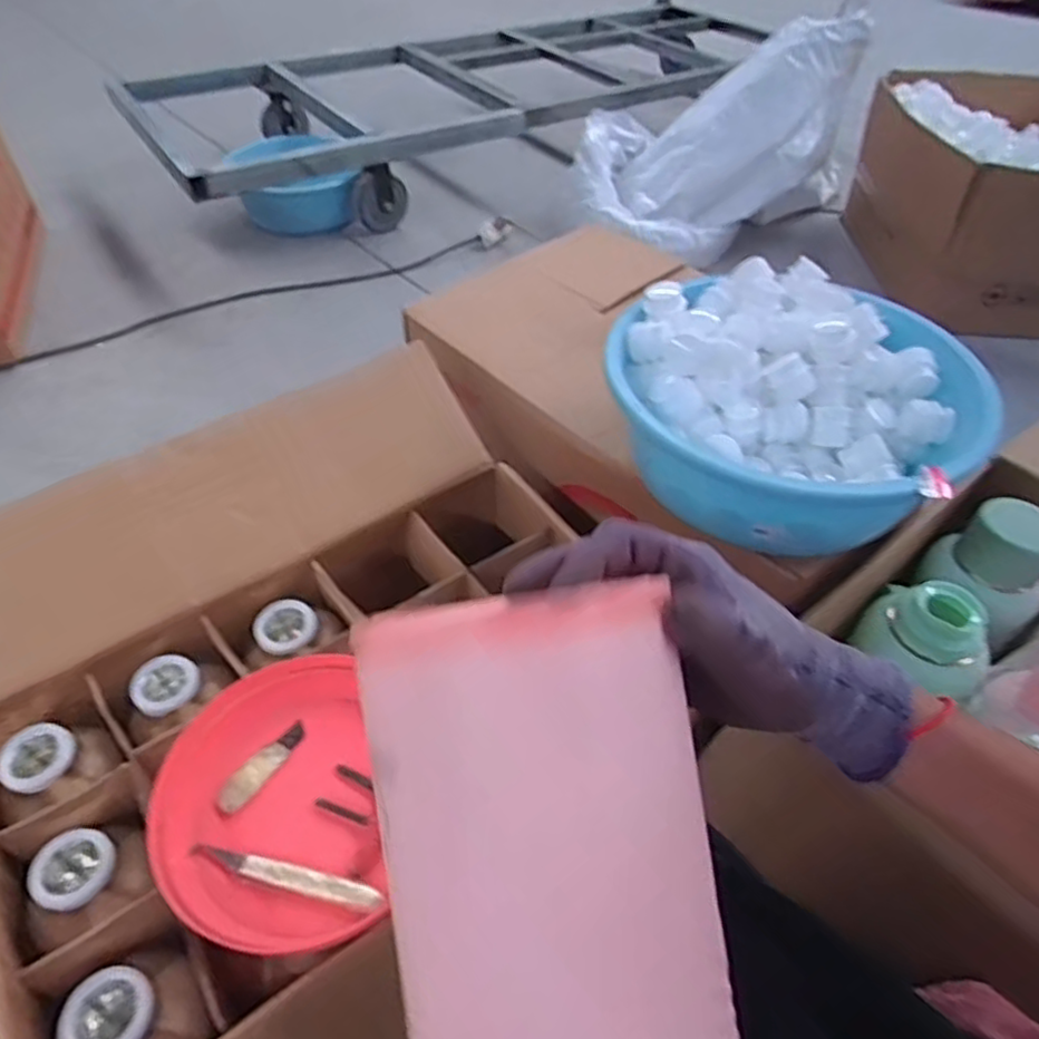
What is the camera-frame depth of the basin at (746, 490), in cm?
74.1
